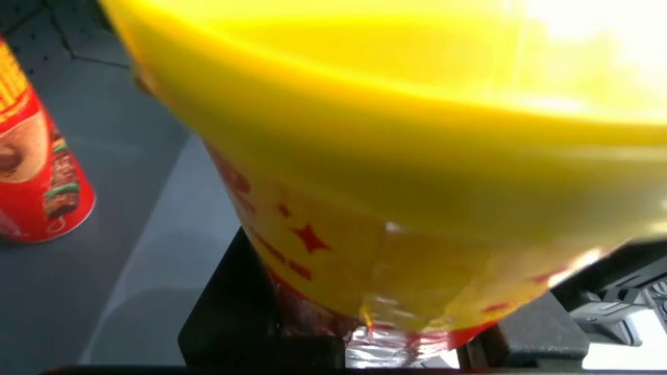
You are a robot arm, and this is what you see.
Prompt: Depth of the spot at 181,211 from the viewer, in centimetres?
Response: 28.7 cm

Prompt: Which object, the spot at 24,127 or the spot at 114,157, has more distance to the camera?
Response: the spot at 114,157

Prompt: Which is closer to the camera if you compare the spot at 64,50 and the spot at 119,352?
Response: the spot at 119,352

